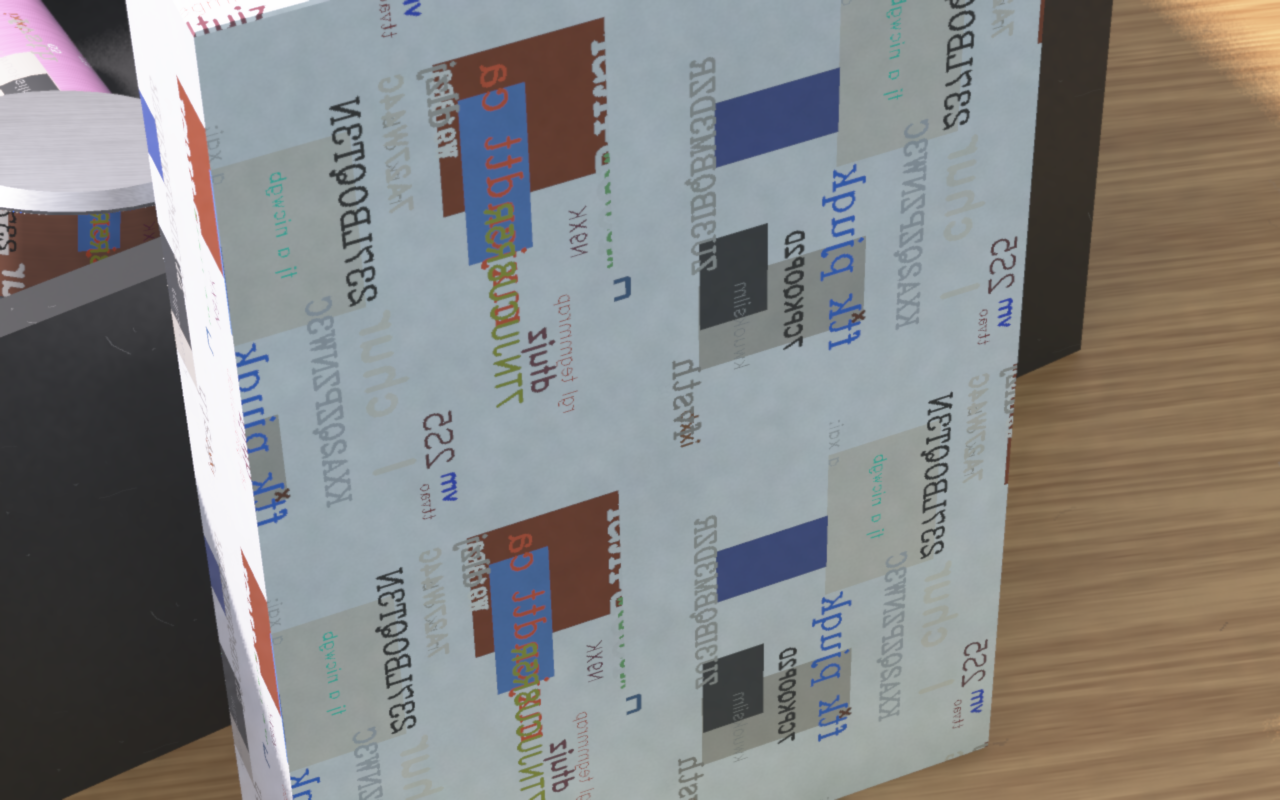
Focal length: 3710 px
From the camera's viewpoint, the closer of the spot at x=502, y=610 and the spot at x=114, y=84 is the spot at x=502, y=610.
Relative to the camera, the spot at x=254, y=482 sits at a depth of 0.831 metres.
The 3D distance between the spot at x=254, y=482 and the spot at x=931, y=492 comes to 0.188 metres.
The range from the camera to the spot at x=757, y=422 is 0.886 metres.
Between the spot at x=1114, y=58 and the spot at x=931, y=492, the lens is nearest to the spot at x=931, y=492.
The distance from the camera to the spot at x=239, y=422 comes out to 0.822 metres.
